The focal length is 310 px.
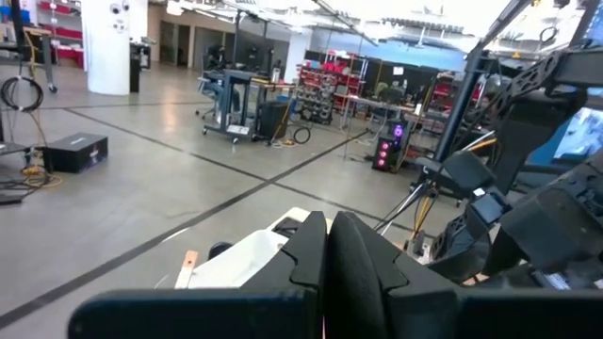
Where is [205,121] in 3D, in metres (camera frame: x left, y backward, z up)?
(1.517, -4.700, 0.792)

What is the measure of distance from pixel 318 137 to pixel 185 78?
117.18 inches

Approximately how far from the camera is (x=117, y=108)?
469.1cm

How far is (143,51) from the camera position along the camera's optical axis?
5.61 meters

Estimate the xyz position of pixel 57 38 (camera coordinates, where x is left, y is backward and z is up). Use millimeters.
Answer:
(4350, -5311, 2363)

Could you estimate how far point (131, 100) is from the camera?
5.24 meters

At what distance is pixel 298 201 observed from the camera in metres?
2.96

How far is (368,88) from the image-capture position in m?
5.34

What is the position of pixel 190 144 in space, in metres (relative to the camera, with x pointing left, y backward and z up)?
(1.430, -3.839, 0.351)

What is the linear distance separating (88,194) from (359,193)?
8.345ft

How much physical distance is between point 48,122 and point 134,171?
170.0 cm

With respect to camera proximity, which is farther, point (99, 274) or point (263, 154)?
point (263, 154)

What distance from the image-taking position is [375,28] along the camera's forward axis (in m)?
5.14

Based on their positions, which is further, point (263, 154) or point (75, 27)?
point (75, 27)

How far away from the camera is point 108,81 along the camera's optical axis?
5054 mm

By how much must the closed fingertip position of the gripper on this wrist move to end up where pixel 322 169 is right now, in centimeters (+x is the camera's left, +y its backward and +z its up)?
(-22.8, -385.8, 6.2)

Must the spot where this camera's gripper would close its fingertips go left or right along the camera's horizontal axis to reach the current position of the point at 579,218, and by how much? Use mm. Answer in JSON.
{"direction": "right", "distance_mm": 200}

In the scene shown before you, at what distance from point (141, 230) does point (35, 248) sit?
1.825 ft

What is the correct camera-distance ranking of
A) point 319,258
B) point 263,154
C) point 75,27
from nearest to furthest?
point 319,258 → point 263,154 → point 75,27

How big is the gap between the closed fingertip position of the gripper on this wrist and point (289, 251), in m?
0.04

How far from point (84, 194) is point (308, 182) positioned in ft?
6.84

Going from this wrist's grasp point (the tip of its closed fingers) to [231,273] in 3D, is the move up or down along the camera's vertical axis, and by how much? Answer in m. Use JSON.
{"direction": "down", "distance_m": 0.155}

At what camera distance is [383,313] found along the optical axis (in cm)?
6.1

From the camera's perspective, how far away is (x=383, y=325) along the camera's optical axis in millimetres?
61

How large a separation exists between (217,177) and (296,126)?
8.382ft

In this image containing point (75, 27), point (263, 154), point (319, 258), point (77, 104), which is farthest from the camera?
point (75, 27)

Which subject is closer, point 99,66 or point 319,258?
point 319,258
